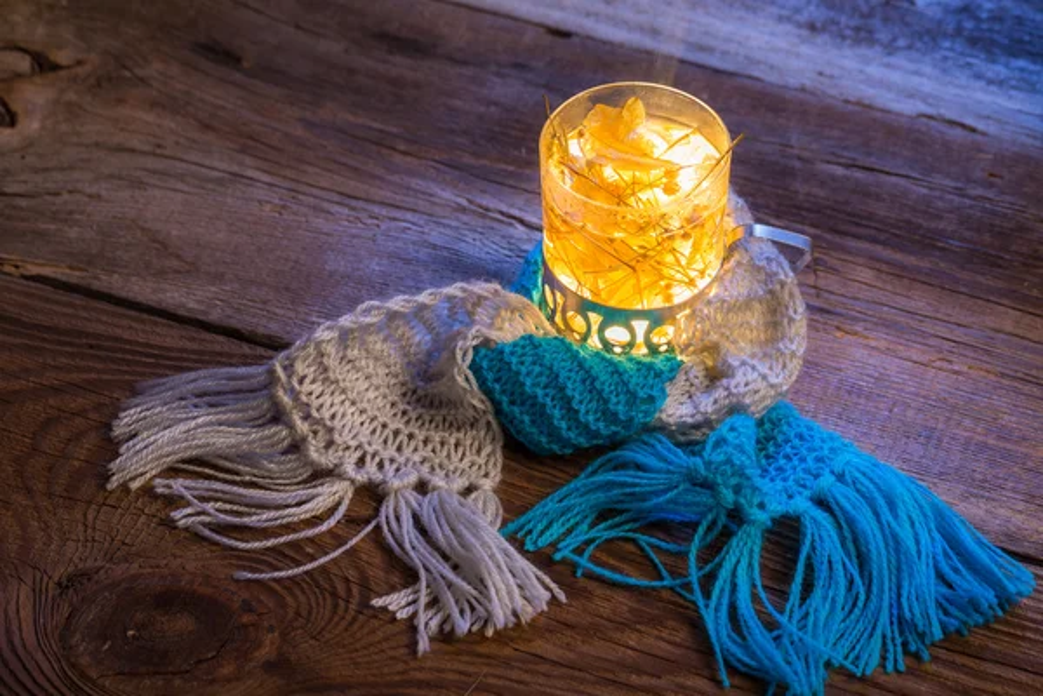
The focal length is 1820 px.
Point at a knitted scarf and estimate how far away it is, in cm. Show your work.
Location: (576, 399)
Endpoints: (131, 399), (1028, 580)
Apparent size = √((1028 − 131)² + (580 − 399)²) = 915 px
Actual size ≈ 34.8 cm
Depth = focal length × actual size ÷ apparent size = 1820 × 34.8 ÷ 915 = 69.2 cm
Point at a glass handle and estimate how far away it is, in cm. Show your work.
Location: (784, 242)
Endpoints: (744, 225), (810, 256)
Apparent size = √((810 − 744)² + (256 − 225)²) = 73 px
Actual size ≈ 2.9 cm
Depth = focal length × actual size ÷ apparent size = 1820 × 2.9 ÷ 73 = 72.3 cm
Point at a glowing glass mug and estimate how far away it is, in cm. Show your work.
Location: (633, 214)
Endpoints: (616, 354), (647, 86)
Apparent size = √((647 − 616)² + (354 − 86)²) = 270 px
Actual size ≈ 10.4 cm
Depth = focal length × actual size ÷ apparent size = 1820 × 10.4 ÷ 270 = 70.1 cm
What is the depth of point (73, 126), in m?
0.846
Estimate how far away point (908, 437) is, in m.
0.728
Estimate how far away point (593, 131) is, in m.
0.708
